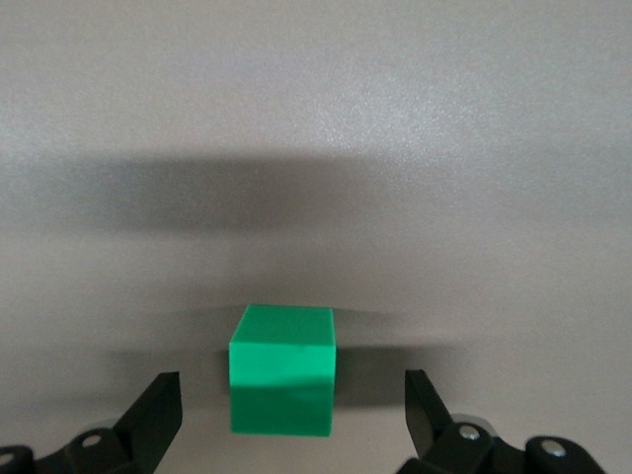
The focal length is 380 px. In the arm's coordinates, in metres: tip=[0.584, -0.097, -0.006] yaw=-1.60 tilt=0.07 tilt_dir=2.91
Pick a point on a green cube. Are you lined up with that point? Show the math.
Green cube: at (283, 370)
Where the gripper would land: (293, 377)
Gap right in the picture: about 0.000 m
Gap up in the picture: about 0.023 m
Picture right, in the arm's axes = (cos(yaw), sin(yaw)) = (cos(-1.60), sin(-1.60)) = (-0.029, -1.000)
Picture up, in the arm's axes = (-sin(yaw), cos(yaw)) = (1.000, -0.029)
Move = gap right * picture right + gap up * picture up = 0.000 * (-0.029, -1.000) + 0.023 * (1.000, -0.029) = (0.023, -0.001) m
Target = tip + move = (0.584, -0.097) + (0.023, -0.001) = (0.607, -0.098) m
Length of the move = sqrt(0.023^2 + (-0.001)^2) = 0.023 m
Lined up (within 0.02 m)? 0.023 >= 0.02, so no
